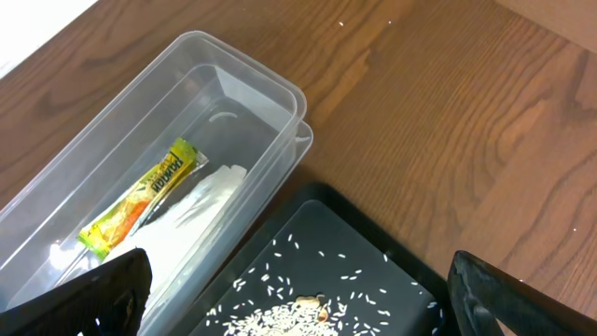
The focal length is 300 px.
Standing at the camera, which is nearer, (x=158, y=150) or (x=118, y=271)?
(x=118, y=271)

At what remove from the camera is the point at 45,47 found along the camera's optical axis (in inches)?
15.41

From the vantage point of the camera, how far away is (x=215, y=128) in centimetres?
34.1

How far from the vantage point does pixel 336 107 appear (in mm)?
345

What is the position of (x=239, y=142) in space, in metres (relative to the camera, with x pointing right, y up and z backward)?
(-0.062, 0.027, -0.334)

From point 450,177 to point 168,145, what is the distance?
298mm

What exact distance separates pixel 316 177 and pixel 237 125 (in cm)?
10.7

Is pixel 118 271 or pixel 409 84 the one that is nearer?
pixel 118 271

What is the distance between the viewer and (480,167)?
31.6 centimetres

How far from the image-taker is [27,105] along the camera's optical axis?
0.365 metres

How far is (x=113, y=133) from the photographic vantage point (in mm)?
256

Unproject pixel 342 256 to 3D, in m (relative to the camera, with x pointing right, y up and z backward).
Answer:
(0.045, -0.086, -0.291)

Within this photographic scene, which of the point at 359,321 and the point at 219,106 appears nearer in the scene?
the point at 359,321

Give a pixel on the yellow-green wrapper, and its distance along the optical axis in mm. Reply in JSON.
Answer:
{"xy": [140, 202], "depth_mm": 291}

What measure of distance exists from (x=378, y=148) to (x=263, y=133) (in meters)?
0.126

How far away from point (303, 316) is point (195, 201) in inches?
5.84

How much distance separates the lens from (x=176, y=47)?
0.262 meters

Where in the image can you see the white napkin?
[191,232]

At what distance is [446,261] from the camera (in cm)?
28.8
